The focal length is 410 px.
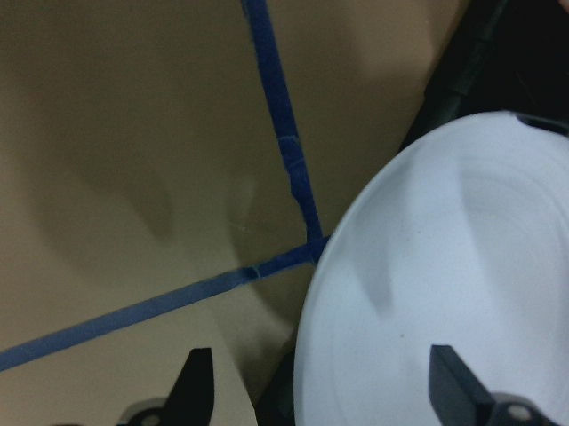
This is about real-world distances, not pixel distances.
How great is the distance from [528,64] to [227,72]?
0.430 feet

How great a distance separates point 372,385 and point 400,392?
1.9 centimetres

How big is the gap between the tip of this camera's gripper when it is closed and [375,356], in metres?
0.039

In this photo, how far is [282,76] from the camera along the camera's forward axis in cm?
17.4

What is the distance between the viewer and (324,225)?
20.3cm

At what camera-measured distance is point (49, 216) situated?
169 mm

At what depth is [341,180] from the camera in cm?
19.7

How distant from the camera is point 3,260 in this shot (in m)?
0.170

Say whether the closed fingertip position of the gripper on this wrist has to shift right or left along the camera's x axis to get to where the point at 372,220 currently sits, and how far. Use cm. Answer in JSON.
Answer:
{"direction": "right", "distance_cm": 2.2}

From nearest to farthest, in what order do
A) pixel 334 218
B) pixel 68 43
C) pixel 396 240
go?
pixel 68 43 < pixel 396 240 < pixel 334 218

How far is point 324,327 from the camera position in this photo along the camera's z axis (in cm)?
16.6

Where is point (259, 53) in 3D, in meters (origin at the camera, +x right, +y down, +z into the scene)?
(-0.011, -0.066, 0.168)

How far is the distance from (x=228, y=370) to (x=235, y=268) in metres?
0.060

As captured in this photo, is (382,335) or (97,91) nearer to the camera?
(97,91)

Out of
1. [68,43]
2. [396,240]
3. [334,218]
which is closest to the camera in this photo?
[68,43]

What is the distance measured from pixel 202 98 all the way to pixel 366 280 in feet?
0.335

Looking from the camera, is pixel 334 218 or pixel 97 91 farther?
pixel 334 218

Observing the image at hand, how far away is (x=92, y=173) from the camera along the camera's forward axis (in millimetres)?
167

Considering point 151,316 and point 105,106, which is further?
point 151,316

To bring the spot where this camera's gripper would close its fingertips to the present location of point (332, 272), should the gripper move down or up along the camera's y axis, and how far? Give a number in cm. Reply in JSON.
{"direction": "up", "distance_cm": 3.5}

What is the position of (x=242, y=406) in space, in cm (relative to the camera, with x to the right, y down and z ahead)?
(-2.5, 10.6, 22.7)

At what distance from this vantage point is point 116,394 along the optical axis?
0.671 ft

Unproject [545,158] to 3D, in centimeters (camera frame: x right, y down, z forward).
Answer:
(11.7, -2.5, 18.6)

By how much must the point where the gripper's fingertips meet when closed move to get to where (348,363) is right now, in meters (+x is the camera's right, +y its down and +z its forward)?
(0.014, 0.007, 0.018)

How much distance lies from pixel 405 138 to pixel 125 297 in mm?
151

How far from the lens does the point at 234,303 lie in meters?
0.205

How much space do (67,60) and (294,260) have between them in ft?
0.420
